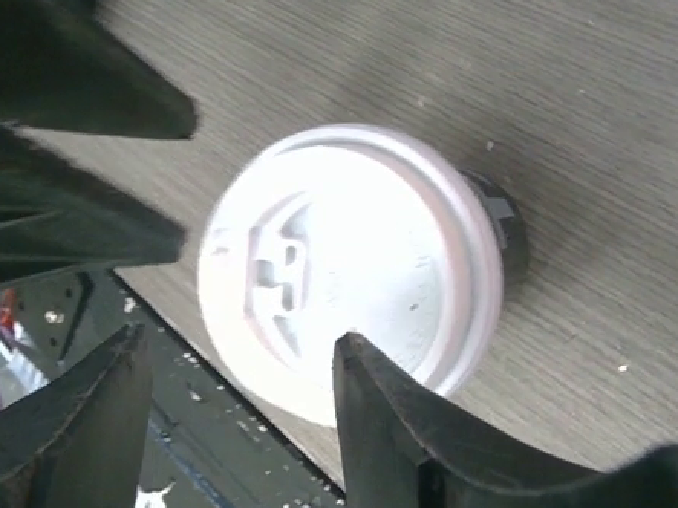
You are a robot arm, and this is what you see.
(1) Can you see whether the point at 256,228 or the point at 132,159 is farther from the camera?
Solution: point at 132,159
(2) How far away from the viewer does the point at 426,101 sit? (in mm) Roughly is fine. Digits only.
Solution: 278
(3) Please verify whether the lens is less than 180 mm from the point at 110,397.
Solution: yes
